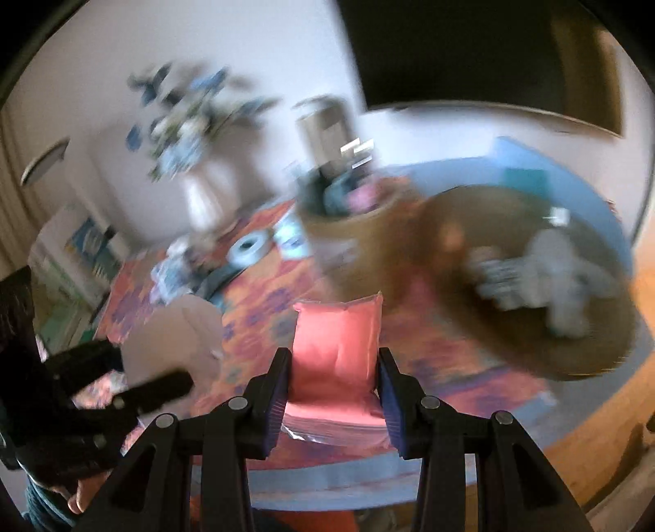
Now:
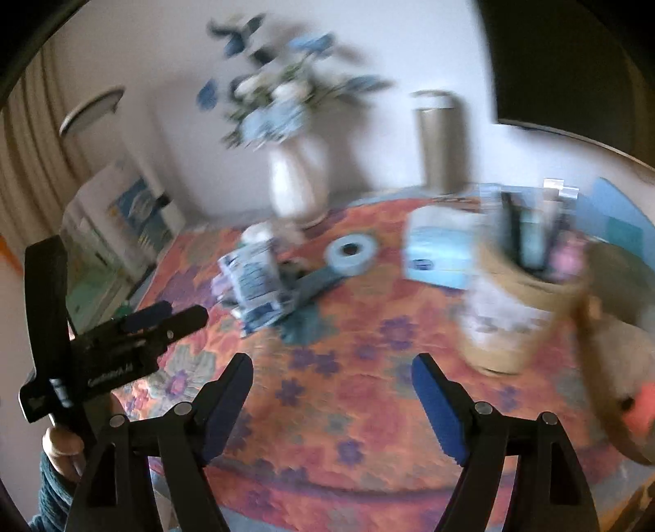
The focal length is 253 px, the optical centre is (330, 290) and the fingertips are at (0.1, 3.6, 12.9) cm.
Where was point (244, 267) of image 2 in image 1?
[166, 272]
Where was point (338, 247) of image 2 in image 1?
[238, 246]
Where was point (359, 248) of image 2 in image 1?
[253, 243]
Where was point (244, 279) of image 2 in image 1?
[166, 280]
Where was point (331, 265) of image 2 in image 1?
[231, 261]
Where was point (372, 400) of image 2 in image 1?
[258, 351]
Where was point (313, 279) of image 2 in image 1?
[218, 273]
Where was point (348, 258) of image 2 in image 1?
[244, 252]
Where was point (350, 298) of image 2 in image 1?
[245, 283]
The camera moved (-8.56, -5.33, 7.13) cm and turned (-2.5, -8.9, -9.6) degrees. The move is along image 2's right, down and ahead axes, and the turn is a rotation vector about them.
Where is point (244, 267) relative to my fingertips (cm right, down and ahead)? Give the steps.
Match in image 1: (166, 272)
Lens distortion: too large to triangulate
Depth ≈ 29.3 cm
Right of the camera ≈ -10.4 cm
Down from the camera ≈ -2.8 cm
From the fingertips = (right, down, depth) - fingertips = (-10.4, -2.8, 29.3) - (0.1, 3.6, 12.9) = (-10.5, -6.4, 16.4) cm
Between the fingers? no
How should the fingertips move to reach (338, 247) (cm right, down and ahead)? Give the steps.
Match in image 1: (238, 246)
Lens distortion: too large to triangulate
Depth ≈ 34.3 cm
Right of the camera = (x - centre x) · depth / focal length = (338 - 330) · 34.3 / 253 = 1.1 cm
Down from the camera = (y - centre y) · depth / focal length = (247 - 290) · 34.3 / 253 = -5.8 cm
From the fingertips = (right, down, depth) - fingertips = (1.1, -5.8, 34.3) - (0.1, 3.6, 12.9) = (1.0, -9.4, 21.4) cm
Between the fingers? no
